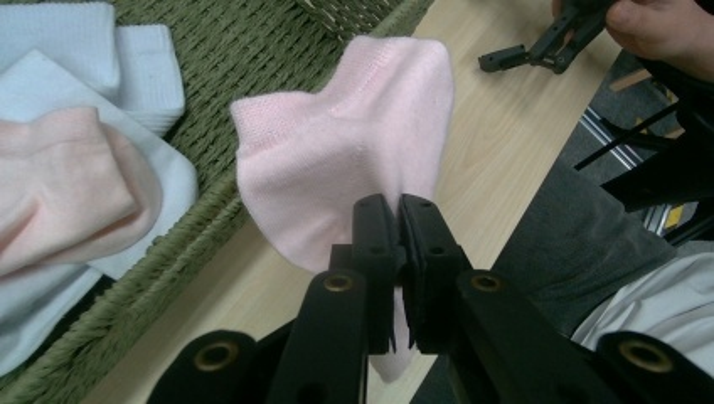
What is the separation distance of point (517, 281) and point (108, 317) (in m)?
0.416

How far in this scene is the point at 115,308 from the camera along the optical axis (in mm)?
126

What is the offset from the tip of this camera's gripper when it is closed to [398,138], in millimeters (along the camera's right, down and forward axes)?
(4, -28, 4)

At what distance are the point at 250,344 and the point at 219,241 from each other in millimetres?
167

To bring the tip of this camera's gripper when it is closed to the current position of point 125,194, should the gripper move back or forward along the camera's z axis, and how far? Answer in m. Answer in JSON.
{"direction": "forward", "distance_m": 0.080}

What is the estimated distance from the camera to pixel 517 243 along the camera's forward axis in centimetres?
42.7

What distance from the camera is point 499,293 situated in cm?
6.7

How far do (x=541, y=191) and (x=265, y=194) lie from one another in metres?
0.394

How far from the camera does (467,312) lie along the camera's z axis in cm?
6.5

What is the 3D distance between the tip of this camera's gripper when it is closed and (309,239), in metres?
0.043

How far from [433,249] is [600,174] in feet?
4.932

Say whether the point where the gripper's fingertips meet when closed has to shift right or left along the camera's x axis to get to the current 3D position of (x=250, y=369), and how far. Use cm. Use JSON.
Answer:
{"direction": "left", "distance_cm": 2.6}

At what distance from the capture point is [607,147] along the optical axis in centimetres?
63.5

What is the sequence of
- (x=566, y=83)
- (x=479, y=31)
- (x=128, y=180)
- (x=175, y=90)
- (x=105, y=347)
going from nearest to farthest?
(x=105, y=347), (x=128, y=180), (x=175, y=90), (x=479, y=31), (x=566, y=83)

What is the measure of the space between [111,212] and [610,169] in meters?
1.560

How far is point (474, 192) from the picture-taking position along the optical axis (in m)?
0.321

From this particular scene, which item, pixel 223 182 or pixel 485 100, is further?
pixel 485 100

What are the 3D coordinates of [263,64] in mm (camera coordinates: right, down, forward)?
(-71, -104, 276)

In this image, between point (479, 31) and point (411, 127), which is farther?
point (479, 31)

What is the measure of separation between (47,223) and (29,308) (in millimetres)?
49

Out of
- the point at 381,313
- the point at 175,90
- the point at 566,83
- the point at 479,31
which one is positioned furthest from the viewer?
the point at 566,83

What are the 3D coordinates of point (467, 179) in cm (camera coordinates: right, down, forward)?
(9.6, -2.0, 32.1)

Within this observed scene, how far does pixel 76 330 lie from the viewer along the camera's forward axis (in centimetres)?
11.9

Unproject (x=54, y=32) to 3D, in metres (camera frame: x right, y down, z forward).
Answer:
(-0.184, -0.103, 0.221)

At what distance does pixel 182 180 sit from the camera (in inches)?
9.06

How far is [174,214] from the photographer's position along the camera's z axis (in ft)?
0.727

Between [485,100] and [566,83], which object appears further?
[566,83]
